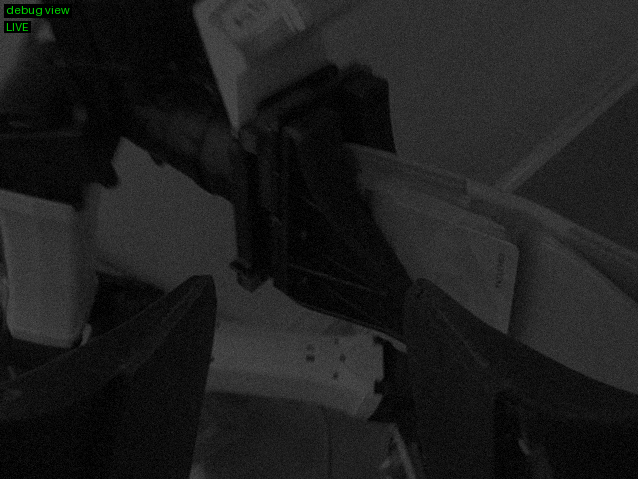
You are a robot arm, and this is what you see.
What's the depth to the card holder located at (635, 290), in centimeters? Estimated at 18.4 centimeters.
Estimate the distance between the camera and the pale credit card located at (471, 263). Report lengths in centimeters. Looks like 22.7 centimeters.
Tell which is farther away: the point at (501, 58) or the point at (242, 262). Looks like the point at (501, 58).
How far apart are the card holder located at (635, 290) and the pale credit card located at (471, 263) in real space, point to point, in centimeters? Estimated: 6.0 centimeters.
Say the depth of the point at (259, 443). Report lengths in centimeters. The camera is 84.1 centimeters from the point at (259, 443).
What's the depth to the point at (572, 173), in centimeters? It's roughly 67.2 centimeters from the lens.
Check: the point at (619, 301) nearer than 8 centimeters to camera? Nope.
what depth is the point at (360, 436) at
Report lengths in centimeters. About 71.1 centimeters from the camera.
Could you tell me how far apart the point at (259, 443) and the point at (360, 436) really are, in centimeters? They're about 19.5 centimeters apart.
